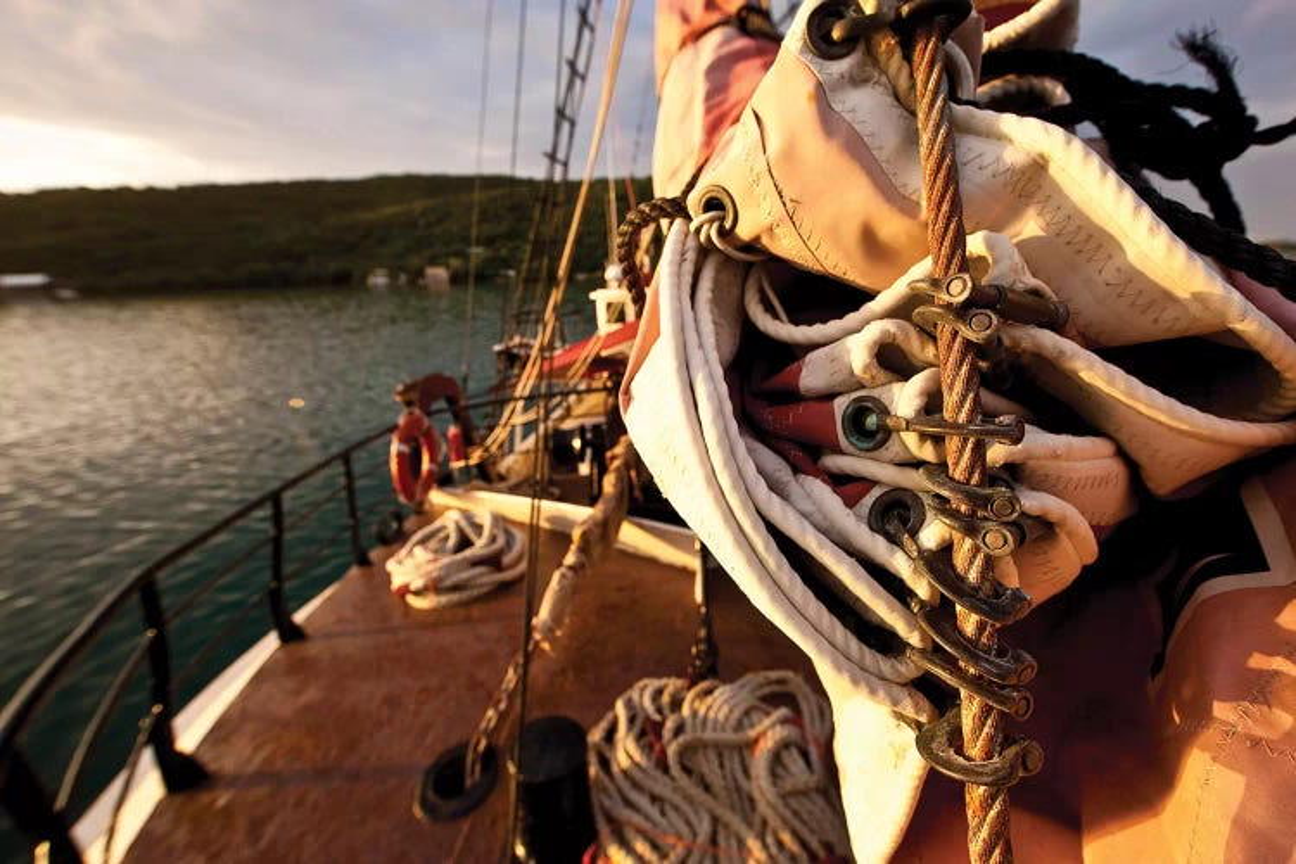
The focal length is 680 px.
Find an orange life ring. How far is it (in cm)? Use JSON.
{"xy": [405, 457], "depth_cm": 441.5}
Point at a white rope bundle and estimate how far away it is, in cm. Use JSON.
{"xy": [457, 560], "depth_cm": 327.8}
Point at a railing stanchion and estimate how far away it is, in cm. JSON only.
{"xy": [161, 697], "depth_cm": 211.6}
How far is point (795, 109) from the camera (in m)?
0.98
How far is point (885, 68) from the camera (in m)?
0.97
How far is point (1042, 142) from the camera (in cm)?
92.7
